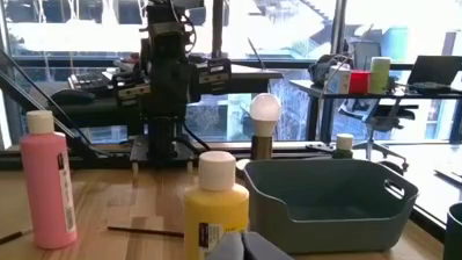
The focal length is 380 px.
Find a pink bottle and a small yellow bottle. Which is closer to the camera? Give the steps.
Pink bottle: pixel (43, 144), depth ≈ 41.3 cm
Small yellow bottle: pixel (215, 200), depth ≈ 26.8 cm
Depths: 26.8 < 41.3
Closer to the camera: small yellow bottle
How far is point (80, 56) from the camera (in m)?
3.423
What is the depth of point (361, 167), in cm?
55.4
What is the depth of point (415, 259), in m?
0.452
